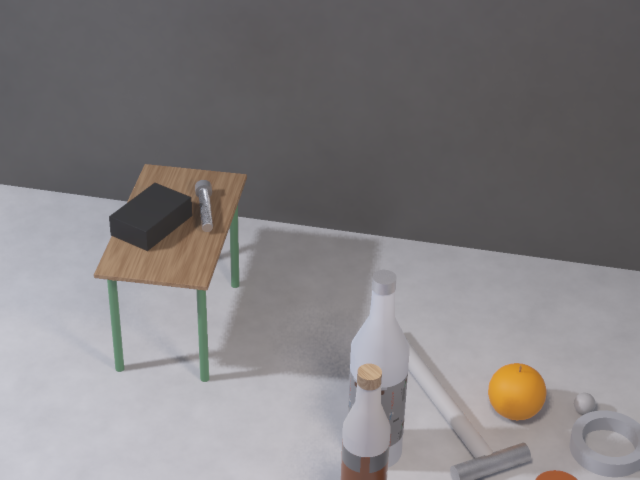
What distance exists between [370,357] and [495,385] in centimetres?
25.0

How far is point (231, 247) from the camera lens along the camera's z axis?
2.120 meters

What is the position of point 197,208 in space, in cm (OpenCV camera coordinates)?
(-17.8, -4.6, 200.0)

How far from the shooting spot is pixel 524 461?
1858mm

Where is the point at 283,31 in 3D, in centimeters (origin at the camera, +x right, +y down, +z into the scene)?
(-5.6, -31.8, 209.5)

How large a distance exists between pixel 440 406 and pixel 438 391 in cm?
2.4

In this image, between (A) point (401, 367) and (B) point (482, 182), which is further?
(B) point (482, 182)

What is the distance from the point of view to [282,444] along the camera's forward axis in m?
1.891

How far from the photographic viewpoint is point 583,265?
2.230 m

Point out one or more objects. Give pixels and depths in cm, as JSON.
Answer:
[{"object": "ball", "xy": [584, 403], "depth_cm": 193.1}, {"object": "bottle", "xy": [366, 430], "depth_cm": 169.6}]

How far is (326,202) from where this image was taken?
2.266 metres

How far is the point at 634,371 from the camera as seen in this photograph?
6.645ft

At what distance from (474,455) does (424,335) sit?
26.9cm

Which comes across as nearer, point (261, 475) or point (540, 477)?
point (540, 477)

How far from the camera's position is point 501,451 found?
185.1cm

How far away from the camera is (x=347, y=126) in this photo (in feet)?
7.124

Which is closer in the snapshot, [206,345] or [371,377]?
[371,377]

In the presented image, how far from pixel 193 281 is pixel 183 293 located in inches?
11.56
